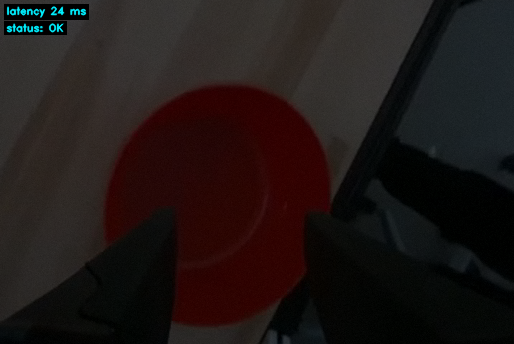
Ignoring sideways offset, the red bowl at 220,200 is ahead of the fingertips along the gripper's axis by 15.1 centimeters.
